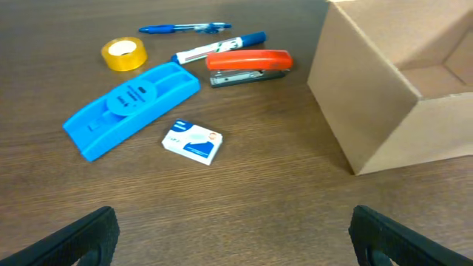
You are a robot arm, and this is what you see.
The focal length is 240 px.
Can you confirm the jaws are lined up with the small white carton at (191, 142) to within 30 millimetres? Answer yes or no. no
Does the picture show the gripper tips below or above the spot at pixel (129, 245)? above
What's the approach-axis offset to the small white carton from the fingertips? about 134 millimetres
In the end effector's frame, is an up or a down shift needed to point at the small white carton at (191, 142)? down
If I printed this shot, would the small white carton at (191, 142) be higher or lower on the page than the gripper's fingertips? higher
